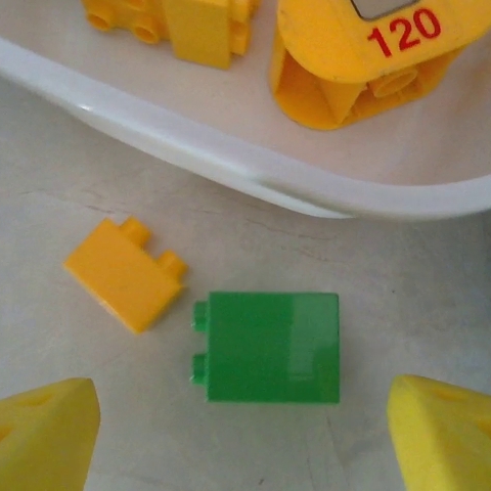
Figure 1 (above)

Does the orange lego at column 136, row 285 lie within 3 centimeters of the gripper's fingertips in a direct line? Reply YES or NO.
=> NO.
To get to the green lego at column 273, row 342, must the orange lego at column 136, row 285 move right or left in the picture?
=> right
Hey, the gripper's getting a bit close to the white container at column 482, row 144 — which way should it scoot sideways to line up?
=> right
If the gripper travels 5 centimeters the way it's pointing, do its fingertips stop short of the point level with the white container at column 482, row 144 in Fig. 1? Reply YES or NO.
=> NO.
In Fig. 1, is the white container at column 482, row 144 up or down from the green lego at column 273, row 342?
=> up
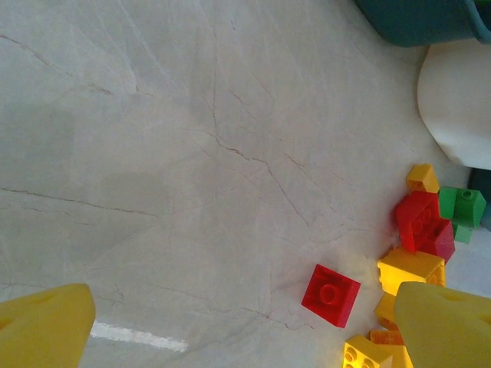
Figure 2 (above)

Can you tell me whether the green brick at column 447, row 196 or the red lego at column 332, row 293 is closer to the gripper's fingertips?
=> red lego
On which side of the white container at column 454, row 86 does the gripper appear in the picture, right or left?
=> left
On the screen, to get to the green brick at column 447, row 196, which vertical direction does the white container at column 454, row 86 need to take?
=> down
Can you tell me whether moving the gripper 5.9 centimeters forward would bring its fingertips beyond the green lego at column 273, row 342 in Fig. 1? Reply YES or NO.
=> YES.
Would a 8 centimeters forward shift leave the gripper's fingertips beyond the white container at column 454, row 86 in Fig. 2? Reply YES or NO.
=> NO.
